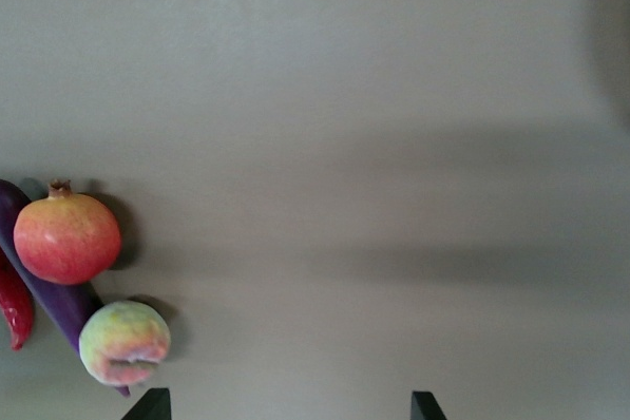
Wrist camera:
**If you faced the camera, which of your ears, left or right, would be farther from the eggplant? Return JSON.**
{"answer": "left"}

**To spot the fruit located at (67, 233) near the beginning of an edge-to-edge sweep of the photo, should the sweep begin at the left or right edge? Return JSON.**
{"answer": "left"}

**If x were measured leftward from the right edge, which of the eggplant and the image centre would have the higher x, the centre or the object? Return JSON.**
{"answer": "the object"}

